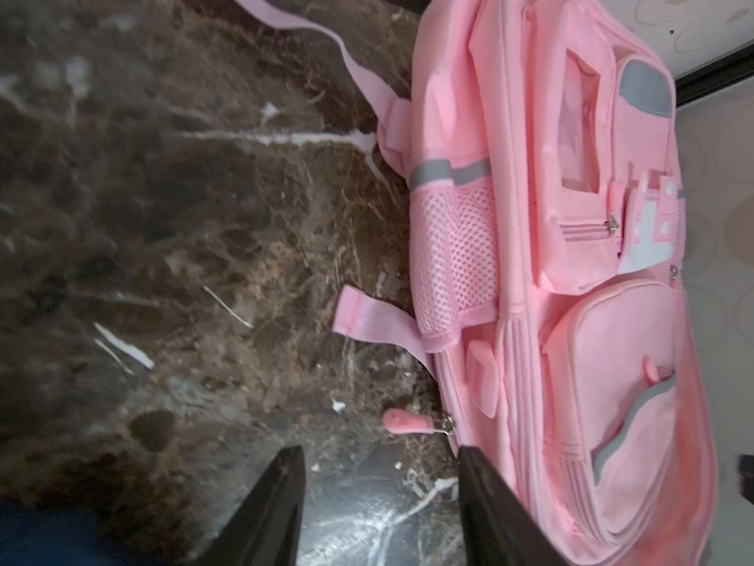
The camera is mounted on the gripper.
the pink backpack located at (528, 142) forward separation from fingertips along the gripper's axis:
4.6 in.
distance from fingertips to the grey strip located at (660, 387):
11.8 in.
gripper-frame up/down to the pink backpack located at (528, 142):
Up by 2.9 in.
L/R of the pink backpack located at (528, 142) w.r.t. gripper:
Right.
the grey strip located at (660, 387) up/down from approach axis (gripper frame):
Down by 4.3 in.
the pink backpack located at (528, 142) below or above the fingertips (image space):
Above.
